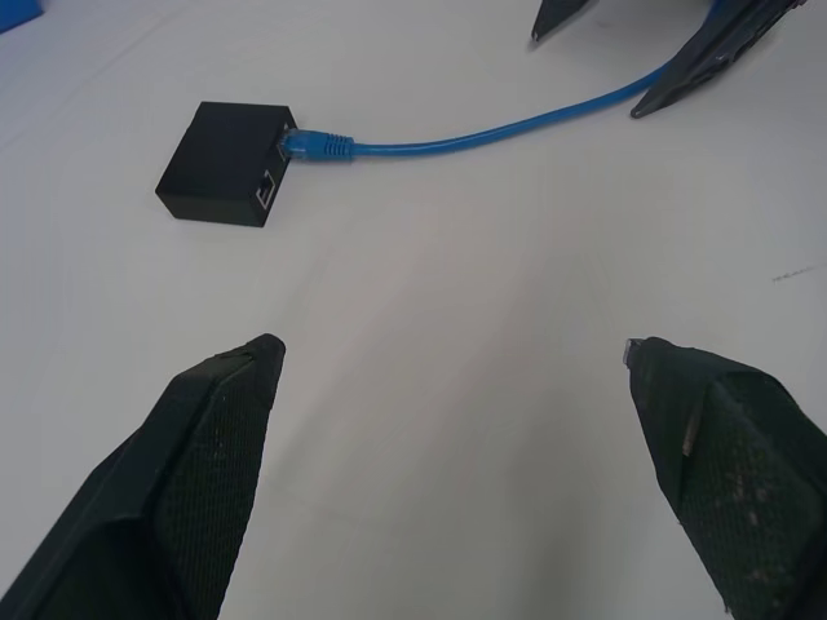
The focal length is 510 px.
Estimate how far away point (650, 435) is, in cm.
9.1
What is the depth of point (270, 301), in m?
0.204
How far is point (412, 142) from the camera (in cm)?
23.1
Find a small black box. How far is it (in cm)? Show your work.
Location: (225, 171)
Edge pixels: (173, 156), (286, 168)
Size in the image = sqrt((286 - 173)**2 + (168 - 156)**2) = 114 px
Actual size ~ 5.0 cm
Depth = focal length * actual size / size in the image = 510 * 5.0 / 114 = 22.4 cm
